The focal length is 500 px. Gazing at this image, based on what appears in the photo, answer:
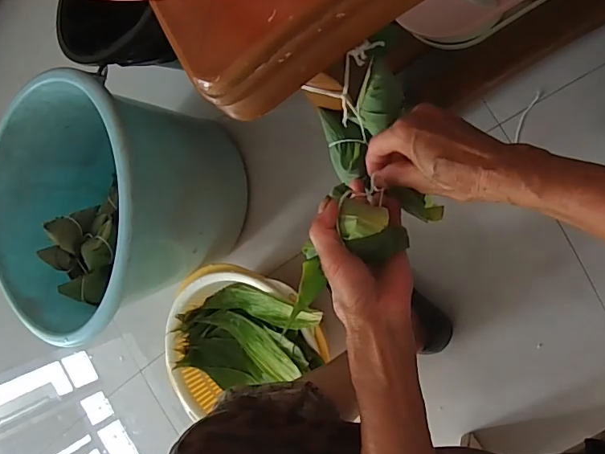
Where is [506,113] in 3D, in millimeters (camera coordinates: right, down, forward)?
(268, -162, 622)

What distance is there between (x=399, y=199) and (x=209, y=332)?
1.569ft

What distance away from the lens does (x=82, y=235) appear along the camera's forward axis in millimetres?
667

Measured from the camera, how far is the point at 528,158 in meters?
0.306

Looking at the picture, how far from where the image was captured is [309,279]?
0.391 metres

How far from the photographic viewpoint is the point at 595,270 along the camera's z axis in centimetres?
57.7

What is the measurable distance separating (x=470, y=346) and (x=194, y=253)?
41.4 centimetres

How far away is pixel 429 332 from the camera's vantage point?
617 millimetres

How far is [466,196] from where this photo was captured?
33.0cm

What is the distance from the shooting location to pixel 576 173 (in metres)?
0.270

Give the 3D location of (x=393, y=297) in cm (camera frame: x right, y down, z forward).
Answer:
(6.9, 5.4, 37.2)

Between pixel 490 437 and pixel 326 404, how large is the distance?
0.357 m

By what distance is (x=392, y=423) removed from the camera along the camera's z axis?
34.1 cm

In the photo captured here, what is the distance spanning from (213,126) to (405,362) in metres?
0.515

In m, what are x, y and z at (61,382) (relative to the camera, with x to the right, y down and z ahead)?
(-2.516, 1.437, 4.449)

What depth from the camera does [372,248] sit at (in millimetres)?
386

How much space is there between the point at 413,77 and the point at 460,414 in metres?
0.484
